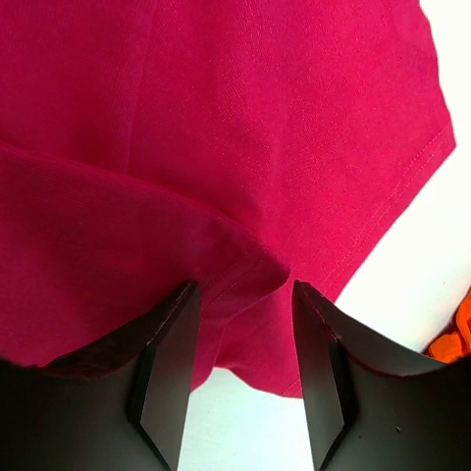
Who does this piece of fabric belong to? The photo can't tell me that.
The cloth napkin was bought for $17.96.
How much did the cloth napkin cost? The cloth napkin cost $17.96.
how far from the hem near <238, 259> are the gripper tips right now
Answer in a sentence. I estimate 0.013 meters.
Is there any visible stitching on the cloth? Yes, a line of stitching runs alongside the edge of the cloth.
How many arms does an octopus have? Eight arms.
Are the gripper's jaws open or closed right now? They're open.
